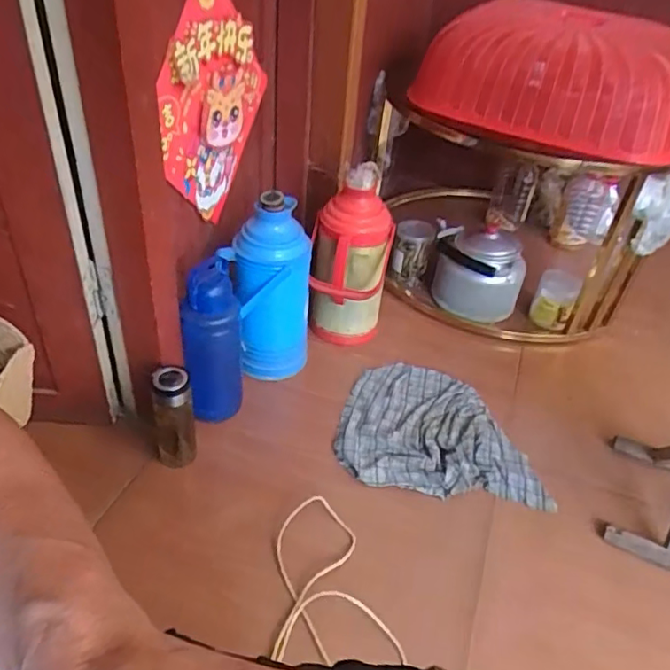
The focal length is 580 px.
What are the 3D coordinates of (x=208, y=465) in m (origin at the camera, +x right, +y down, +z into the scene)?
(-0.224, 0.232, 1.031)

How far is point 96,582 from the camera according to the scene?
0.732 ft

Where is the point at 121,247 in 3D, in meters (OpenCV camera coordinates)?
(-0.305, -0.125, 0.830)

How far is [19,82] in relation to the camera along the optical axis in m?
0.683

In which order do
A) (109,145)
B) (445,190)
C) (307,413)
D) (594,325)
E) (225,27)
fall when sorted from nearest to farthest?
(109,145) → (225,27) → (307,413) → (594,325) → (445,190)

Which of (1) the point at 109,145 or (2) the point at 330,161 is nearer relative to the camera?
(1) the point at 109,145

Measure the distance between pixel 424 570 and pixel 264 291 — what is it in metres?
0.553

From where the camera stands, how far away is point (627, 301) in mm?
1504

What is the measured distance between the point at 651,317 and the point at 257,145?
109.9 centimetres

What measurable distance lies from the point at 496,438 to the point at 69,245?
811 mm

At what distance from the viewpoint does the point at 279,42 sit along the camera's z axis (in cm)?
101.0

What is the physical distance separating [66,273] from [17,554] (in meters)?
0.696

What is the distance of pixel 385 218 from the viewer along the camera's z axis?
1.133m

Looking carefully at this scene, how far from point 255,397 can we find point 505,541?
533 mm

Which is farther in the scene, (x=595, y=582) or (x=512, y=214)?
(x=512, y=214)

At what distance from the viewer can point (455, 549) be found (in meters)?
0.928

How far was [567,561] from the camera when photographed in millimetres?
923

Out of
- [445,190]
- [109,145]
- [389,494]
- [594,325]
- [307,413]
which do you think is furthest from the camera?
[445,190]

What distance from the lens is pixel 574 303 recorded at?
4.501 ft

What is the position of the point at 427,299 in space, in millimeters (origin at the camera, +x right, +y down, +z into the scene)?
(228, -89, 1431)

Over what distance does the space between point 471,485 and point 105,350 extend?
67.1 cm

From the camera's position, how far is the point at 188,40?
829 millimetres

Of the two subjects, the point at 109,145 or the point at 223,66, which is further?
the point at 223,66
